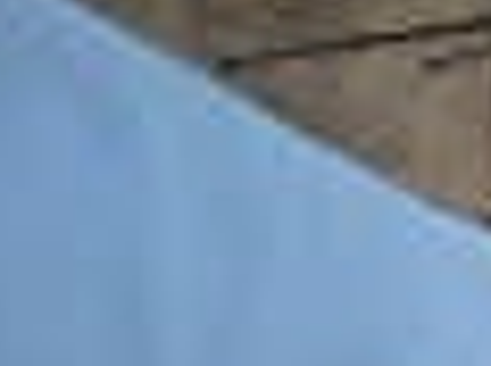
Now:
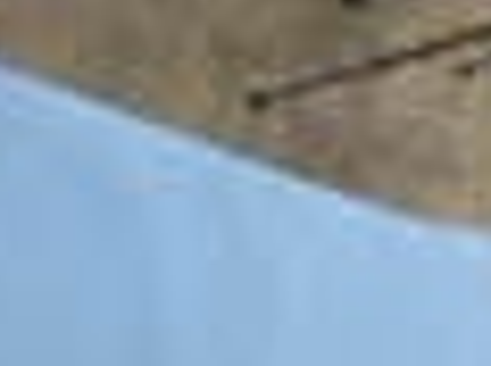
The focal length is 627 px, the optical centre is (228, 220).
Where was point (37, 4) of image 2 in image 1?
out of view
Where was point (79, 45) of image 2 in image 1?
out of view
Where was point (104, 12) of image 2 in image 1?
out of view
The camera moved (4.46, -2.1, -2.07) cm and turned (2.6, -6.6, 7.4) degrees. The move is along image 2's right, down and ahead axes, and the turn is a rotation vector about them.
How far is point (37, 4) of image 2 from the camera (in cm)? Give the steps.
Same point in image 1: out of view, so can't triangulate
Depth by eye ≈ 119.8 cm
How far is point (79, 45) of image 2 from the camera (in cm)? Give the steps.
Same point in image 1: out of view, so can't triangulate
Depth by eye ≈ 121.4 cm
